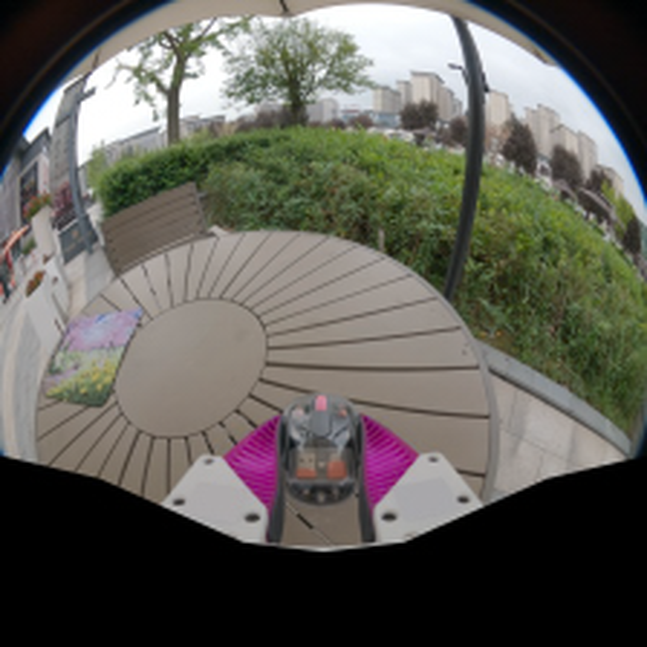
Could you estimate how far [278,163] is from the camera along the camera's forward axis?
7.686 ft

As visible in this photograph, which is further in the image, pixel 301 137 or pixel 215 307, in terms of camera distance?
pixel 301 137

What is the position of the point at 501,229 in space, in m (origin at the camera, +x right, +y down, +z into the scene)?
(1.097, -0.575, 1.194)

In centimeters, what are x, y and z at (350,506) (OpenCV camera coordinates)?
(2.5, 16.7, 18.3)

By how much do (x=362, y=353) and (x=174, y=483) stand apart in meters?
0.274

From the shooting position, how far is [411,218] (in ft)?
4.874

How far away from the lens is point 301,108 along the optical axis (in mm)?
4301

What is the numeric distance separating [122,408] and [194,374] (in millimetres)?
126

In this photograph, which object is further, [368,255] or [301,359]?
[368,255]

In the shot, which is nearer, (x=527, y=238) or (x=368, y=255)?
(x=368, y=255)

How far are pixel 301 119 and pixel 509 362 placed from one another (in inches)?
246.10

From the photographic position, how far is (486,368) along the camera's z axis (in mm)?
288

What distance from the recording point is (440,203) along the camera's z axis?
4.329 feet

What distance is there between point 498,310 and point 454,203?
699 mm

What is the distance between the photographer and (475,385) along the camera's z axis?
0.270m

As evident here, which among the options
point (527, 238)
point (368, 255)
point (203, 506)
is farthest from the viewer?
point (527, 238)

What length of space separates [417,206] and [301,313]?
4.709ft

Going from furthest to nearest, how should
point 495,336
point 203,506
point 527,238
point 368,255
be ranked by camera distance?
point 495,336, point 527,238, point 368,255, point 203,506

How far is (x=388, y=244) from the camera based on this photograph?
170.6 centimetres

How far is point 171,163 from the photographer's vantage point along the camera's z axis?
2447 millimetres

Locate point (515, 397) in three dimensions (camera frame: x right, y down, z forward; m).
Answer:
(1.112, 0.432, 1.095)

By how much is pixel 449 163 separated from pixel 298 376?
2.909 meters

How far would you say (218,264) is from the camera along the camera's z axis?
0.494 meters
